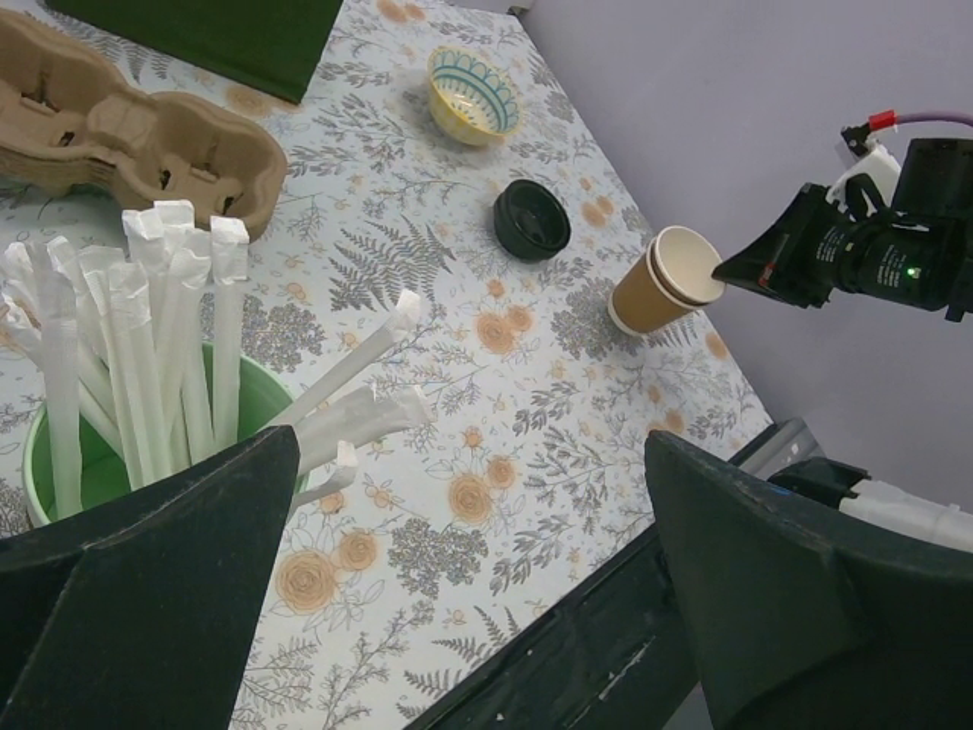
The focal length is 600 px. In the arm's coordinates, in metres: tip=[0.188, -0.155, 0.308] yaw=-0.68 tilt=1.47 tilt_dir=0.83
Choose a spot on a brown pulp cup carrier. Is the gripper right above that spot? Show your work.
Brown pulp cup carrier: pixel (76, 128)
Where the gripper would land: (217, 621)
Error right in the image ≈ -0.173 m
Error up in the image ≈ 0.296 m
Image right, in the arm's axes = (cos(yaw), sin(yaw)) = (cos(-0.68), sin(-0.68)) = (0.778, -0.629)
Image up, in the arm's axes = (-sin(yaw), cos(yaw)) = (0.629, 0.778)
Move = error right × image right + error up × image up = -0.173 × (0.778, -0.629) + 0.296 × (0.629, 0.778) = (0.052, 0.339) m
Target = tip + move = (0.188, -0.155) + (0.052, 0.339) = (0.240, 0.184) m
Length of the move = √(0.052² + 0.339²) = 0.343 m
Lined up (within 0.02 m)? 0.343 ≥ 0.02, so no
